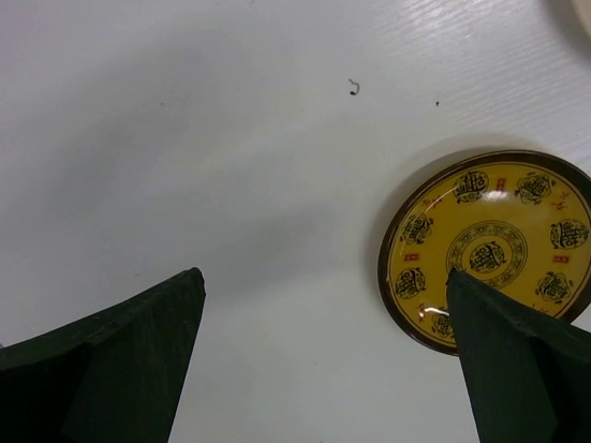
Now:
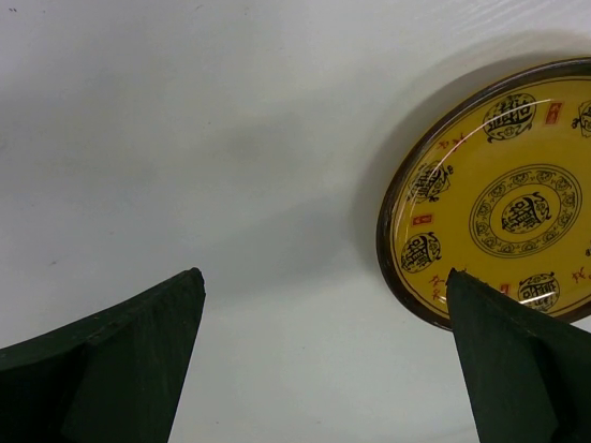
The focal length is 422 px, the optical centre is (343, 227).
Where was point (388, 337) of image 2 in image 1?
[384, 358]
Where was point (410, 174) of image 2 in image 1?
[402, 221]
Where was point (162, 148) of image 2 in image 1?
[234, 194]
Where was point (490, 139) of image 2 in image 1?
[458, 201]
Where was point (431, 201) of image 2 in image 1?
[418, 243]
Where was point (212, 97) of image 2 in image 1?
[274, 162]
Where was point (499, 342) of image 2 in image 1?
on the gripper
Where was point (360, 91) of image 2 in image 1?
[372, 164]
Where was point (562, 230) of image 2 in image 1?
[515, 272]
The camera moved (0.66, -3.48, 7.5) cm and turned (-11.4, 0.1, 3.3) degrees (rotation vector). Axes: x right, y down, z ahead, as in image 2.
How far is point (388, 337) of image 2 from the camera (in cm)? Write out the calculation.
Match in image 1: (384, 358)
Lens distortion: small
With the camera's turn undone = (384, 358) rotated by (11.4, -0.1, -3.3) degrees = (386, 268)
Disparity in y = 268 - 337 = -69 px
Pixels from centre = 268 - 227 = 41 px
Depth = (focal length · move down - pixels from centre · move ahead) / disparity = (422 · (-3.48) - 41 · 7.5) / (-69) = (-1468.56 - 307.5) / (-69) = -1776.06 / (-69) = 25.7 cm
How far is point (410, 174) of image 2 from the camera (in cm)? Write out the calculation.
Match in image 1: (402, 221)
Lens distortion: small
With the camera's turn undone = (402, 221) rotated by (11.4, -0.1, -3.3) degrees = (400, 132)
Disparity in y = 132 - 174 = -42 px
Pixels from centre = 132 - 227 = -95 px
Depth = (focal length · move down - pixels from centre · move ahead) / disparity = (422 · (-3.48) - (-95) · 7.5) / (-42) = (-1468.56 - (-712.5)) / (-42) = -756.06 / (-42) = 18.0 cm
